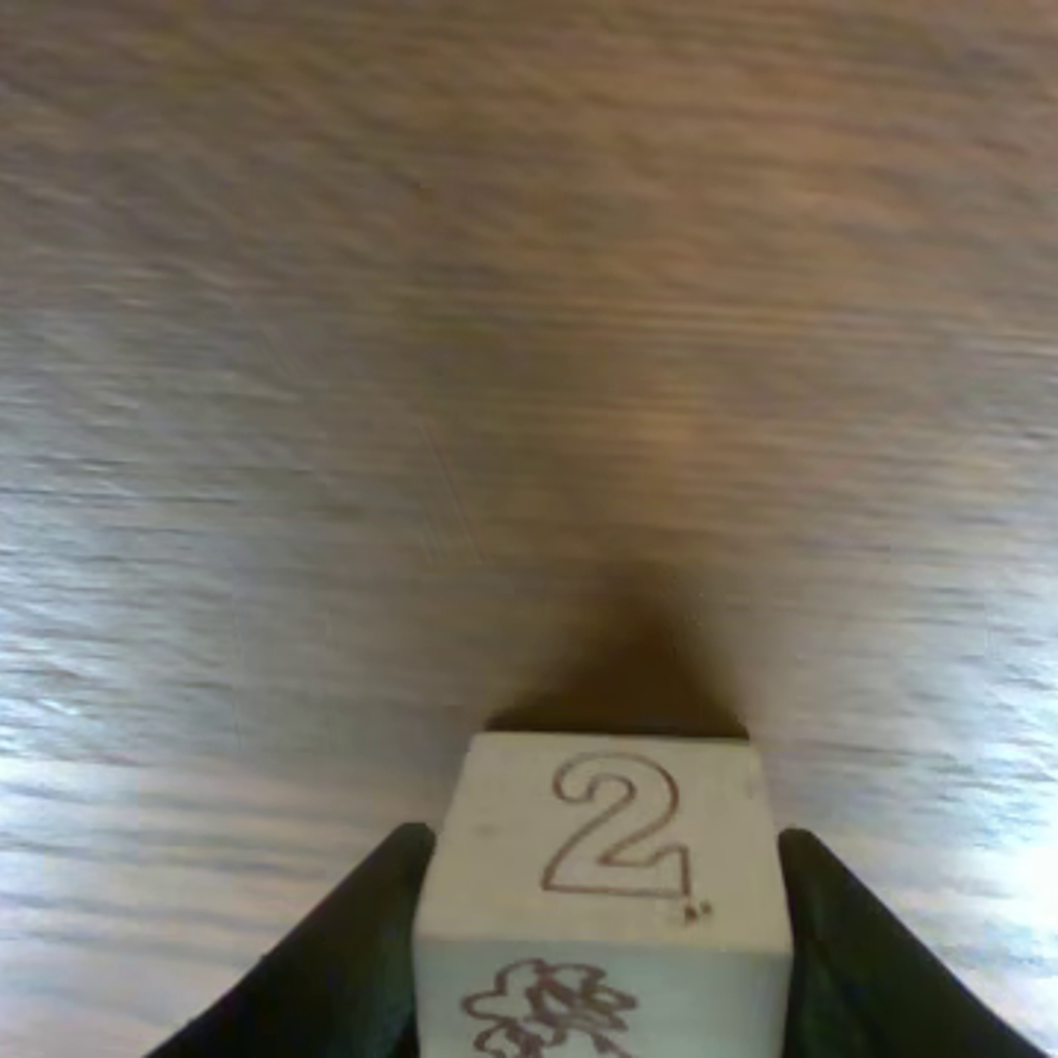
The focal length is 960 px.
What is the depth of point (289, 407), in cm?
9.0
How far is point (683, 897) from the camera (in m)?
0.076
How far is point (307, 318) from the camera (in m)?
0.087
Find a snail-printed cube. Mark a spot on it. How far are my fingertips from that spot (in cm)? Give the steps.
Where the fingertips would meet: at (598, 876), depth ≈ 9.5 cm
Snail-printed cube: at (603, 924), depth ≈ 7.3 cm
Forward = object depth - fingertip depth = 7.3 - 9.5 = -2.2 cm
Right of the fingertips ≈ 0.0 cm
Down from the fingertips ≈ -0.4 cm
Total distance = √(forward² + right² + down²) = √((-2.2)² + 0.0² + (-0.4)²) = 2.2 cm
